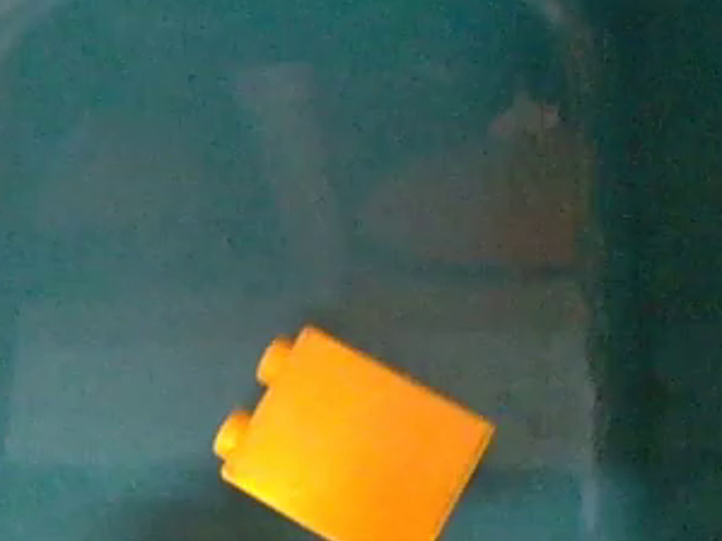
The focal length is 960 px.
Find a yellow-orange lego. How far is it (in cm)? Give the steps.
Pixel: (351, 450)
Edge pixels: (260, 401), (451, 506)
Span in the image = √((451 − 260)² + (506 − 401)²) = 218 px
Actual span ≈ 3.8 cm
Distance = focal length × actual span / span in the image = 960 × 3.8 / 218 = 16.7 cm
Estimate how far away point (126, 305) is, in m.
0.197
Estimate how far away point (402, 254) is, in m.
0.190
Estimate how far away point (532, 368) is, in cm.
18.1
